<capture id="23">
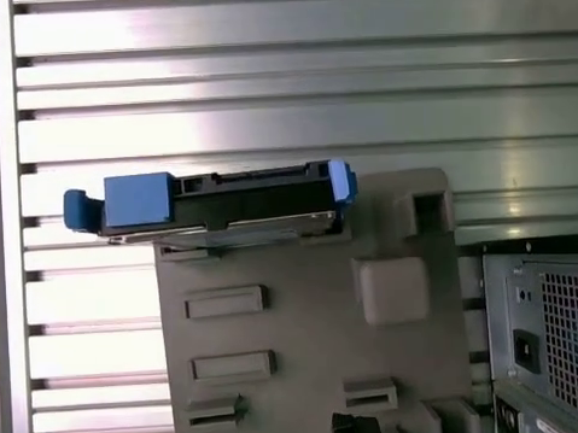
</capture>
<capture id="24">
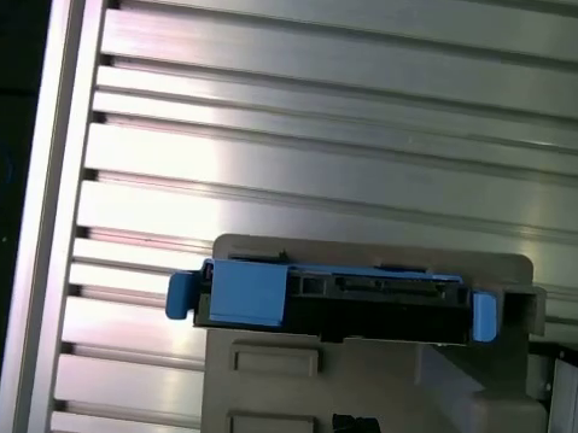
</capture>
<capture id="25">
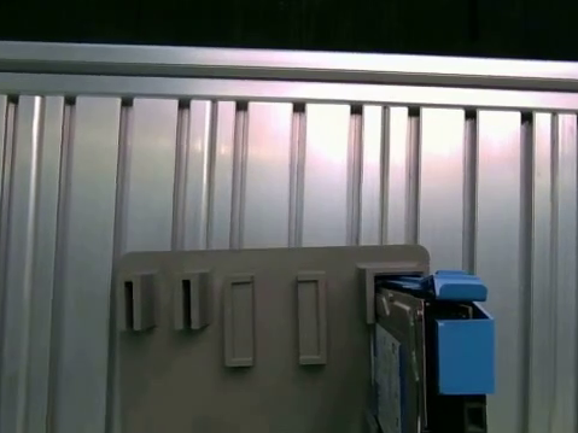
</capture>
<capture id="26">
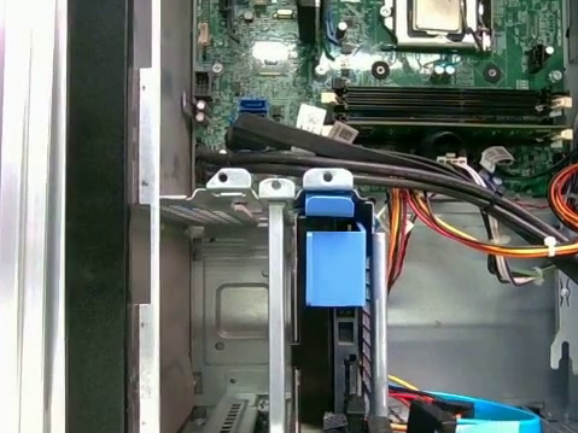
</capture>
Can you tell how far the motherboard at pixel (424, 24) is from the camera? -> 0.311 m
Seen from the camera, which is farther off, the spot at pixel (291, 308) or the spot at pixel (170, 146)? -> the spot at pixel (170, 146)
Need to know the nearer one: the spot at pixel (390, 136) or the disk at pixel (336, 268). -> the disk at pixel (336, 268)
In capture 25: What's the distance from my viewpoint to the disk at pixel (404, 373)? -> 0.194 m
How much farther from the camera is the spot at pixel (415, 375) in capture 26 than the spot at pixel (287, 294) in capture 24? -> 0.142 m
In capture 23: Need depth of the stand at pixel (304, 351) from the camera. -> 0.337 m
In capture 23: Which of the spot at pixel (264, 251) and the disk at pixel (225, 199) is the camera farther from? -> the spot at pixel (264, 251)
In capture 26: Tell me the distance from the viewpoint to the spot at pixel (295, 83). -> 0.316 m
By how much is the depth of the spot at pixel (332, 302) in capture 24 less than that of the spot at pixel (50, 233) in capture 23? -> 0.193 m
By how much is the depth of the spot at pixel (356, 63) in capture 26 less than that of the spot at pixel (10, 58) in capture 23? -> 0.058 m
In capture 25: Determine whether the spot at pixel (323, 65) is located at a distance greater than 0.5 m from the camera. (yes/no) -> no
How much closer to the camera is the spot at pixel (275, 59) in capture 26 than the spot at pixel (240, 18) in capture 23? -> 0.051 m
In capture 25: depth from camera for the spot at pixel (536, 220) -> 0.316 m
